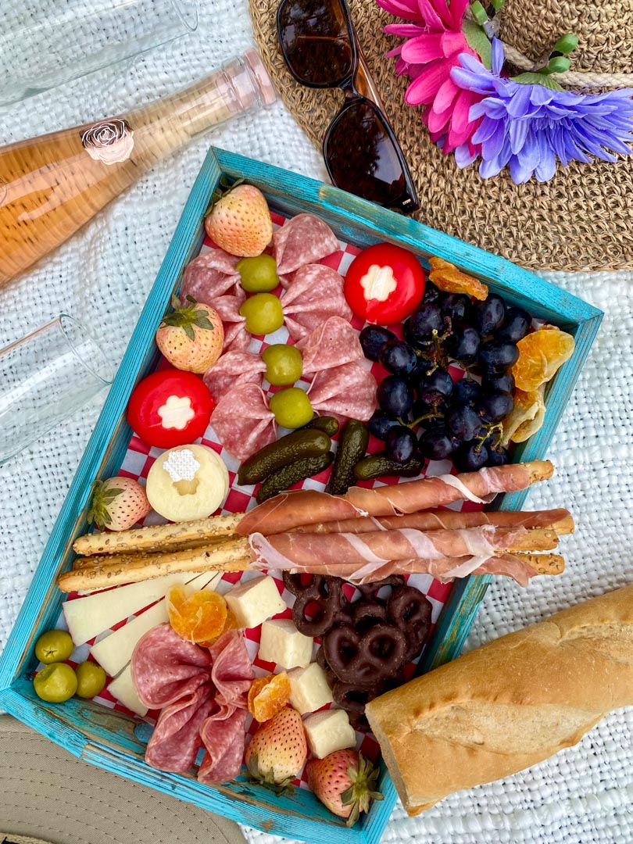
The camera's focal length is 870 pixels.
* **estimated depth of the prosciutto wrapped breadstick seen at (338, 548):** 0.452 metres
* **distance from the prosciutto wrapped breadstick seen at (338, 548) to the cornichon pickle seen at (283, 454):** 0.057 metres
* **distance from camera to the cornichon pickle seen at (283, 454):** 0.459 metres
